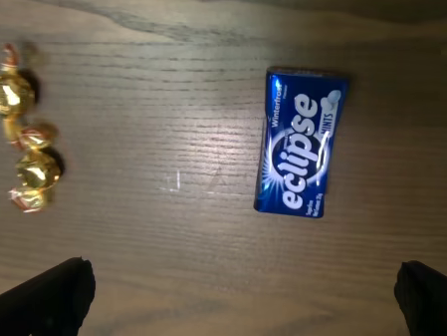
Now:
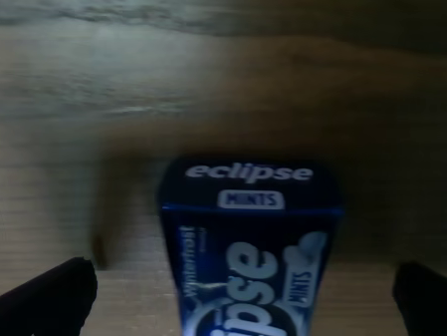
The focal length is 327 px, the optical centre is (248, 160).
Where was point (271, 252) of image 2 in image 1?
[315, 100]
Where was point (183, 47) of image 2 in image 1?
[279, 12]
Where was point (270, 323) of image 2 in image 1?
[310, 149]
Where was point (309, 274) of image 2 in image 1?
[331, 115]
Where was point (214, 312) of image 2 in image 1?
[284, 138]
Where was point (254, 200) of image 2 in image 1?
[309, 75]
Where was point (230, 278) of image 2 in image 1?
[294, 116]
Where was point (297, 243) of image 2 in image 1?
[327, 96]
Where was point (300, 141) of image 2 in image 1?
[330, 62]
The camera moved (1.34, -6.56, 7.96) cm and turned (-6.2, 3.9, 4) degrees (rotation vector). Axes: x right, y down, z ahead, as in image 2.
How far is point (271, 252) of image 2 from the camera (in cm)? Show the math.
Match in image 1: (315, 100)
Lens distortion: small
With the camera's turn undone = (315, 100) rotated by (6.2, -3.9, -4) degrees = (288, 60)
Disparity in y = 60 − 252 = -192 px
Pixels from centre = 60 − 160 = -100 px
Depth = (focal length × move down − pixels from centre × move ahead) / disparity = (327 × (-6.56) − (-100) × 7.96) / (-192) = (-2145.12 − (-796)) / (-192) = -1349.12 / (-192) = 7.0 cm
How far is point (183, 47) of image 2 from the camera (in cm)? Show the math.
Match in image 1: (279, 12)
Lens distortion: small
With the camera's turn undone = (279, 12) rotated by (6.2, -3.9, -4) degrees = (246, -34)
Disparity in y = -34 − 47 = -81 px
Pixels from centre = -34 − 160 = -194 px
Depth = (focal length × move down − pixels from centre × move ahead) / disparity = (327 × (-6.56) − (-194) × 7.96) / (-81) = (-2145.12 − (-1544.24)) / (-81) = -600.88 / (-81) = 7.4 cm
